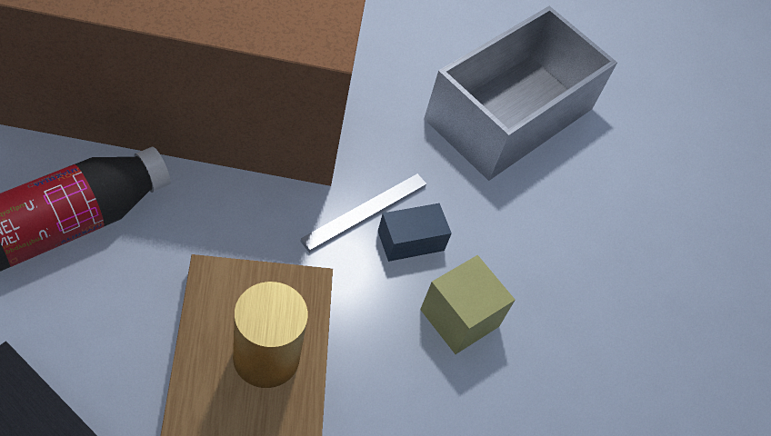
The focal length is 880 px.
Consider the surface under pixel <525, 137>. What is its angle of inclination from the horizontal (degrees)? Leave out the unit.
90
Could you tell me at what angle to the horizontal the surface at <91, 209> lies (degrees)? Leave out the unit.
57
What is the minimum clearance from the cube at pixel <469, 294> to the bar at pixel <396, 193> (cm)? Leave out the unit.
8.1
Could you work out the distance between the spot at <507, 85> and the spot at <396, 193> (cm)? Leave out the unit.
15.8
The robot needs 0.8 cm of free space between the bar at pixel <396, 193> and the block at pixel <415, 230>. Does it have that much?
yes
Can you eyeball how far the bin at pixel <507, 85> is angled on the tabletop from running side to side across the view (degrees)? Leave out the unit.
42
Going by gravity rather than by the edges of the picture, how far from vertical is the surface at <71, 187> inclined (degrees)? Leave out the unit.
79
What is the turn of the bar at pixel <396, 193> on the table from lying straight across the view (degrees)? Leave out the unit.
38
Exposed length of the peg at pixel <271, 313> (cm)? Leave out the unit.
6.1
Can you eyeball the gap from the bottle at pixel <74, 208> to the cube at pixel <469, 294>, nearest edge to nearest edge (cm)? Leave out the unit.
19.8
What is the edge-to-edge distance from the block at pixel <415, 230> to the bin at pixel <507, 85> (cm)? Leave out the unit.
6.4
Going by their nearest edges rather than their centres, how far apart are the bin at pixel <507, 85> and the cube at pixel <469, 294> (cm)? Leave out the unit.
9.9
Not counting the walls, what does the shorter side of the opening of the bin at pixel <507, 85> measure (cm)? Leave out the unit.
6.8
